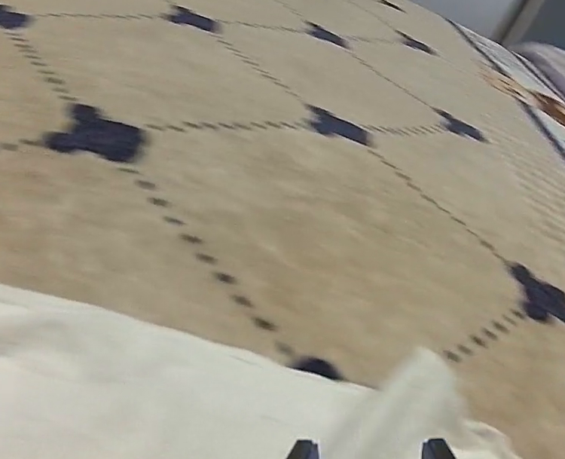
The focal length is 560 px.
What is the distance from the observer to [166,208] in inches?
11.13

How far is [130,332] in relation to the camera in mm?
197

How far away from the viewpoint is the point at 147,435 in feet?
0.553

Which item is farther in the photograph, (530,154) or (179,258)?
(530,154)

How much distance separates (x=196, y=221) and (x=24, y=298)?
4.23 inches

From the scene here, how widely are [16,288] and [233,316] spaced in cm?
9.3

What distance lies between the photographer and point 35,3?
46.6cm

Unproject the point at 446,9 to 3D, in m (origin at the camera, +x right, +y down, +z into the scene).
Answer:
(0.491, -0.717, 1.652)

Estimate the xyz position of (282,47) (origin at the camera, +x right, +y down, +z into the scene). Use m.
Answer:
(-0.005, -0.193, 0.578)

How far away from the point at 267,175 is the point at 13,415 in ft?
0.734

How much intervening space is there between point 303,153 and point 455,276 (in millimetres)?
134

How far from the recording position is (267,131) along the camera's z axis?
39.7 centimetres

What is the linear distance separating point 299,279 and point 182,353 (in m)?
0.093

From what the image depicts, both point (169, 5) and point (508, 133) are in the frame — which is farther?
point (508, 133)

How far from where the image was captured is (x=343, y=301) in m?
0.275

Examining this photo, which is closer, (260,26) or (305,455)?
(305,455)

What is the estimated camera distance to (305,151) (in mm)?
393

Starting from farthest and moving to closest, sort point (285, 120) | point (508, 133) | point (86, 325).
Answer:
point (508, 133), point (285, 120), point (86, 325)

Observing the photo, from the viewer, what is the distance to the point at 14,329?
0.590ft

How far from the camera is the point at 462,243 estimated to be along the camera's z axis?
0.375m

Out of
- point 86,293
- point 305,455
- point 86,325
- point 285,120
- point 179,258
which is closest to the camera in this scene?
point 305,455

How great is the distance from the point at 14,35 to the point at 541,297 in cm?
44.6

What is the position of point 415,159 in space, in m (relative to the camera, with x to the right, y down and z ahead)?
(0.110, -0.060, 0.463)
